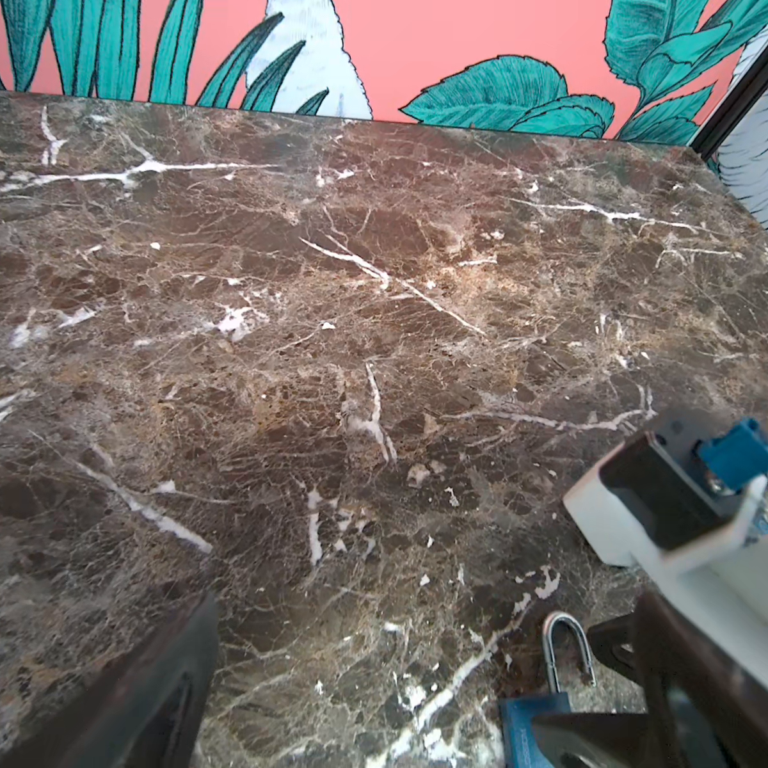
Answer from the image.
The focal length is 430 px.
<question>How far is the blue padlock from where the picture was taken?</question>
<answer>~21.6 centimeters</answer>
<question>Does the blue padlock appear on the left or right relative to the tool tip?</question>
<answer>Right</answer>
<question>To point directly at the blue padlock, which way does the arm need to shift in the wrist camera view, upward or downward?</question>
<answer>Down</answer>
